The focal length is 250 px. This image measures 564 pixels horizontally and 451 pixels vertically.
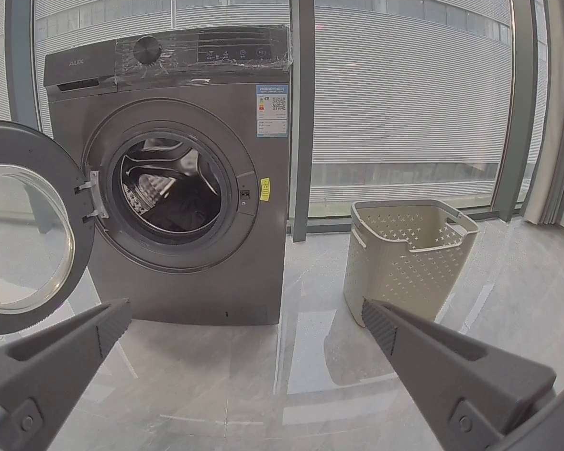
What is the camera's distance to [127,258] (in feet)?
2.021

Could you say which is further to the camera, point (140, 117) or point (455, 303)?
point (455, 303)

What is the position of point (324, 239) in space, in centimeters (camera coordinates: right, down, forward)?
(21.5, 7.3, 129.7)

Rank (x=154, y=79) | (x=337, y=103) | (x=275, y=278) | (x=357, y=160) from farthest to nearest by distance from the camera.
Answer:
(x=357, y=160) > (x=337, y=103) > (x=275, y=278) > (x=154, y=79)

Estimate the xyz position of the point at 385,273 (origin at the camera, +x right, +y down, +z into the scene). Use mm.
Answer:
(288, 137, 687)

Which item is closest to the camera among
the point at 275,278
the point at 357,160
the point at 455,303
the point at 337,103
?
the point at 275,278

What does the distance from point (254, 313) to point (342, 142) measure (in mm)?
862

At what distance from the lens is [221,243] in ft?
2.052

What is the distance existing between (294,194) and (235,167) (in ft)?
2.135

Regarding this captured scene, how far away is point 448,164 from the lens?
1349mm

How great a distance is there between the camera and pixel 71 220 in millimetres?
455

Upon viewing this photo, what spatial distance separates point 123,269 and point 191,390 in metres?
0.383

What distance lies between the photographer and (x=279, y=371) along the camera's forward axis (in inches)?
26.36

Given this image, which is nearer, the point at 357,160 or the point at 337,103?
the point at 337,103

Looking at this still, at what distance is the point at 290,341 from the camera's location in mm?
762

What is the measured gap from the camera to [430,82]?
1068 millimetres

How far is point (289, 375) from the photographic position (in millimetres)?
659

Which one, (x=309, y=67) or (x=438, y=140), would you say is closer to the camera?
(x=309, y=67)

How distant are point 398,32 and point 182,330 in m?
1.522

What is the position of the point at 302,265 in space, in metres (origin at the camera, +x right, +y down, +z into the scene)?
(0.090, 0.174, 1.098)

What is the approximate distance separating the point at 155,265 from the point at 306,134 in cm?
78.1

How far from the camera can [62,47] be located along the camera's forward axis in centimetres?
74.2

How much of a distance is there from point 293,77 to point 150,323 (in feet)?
3.649
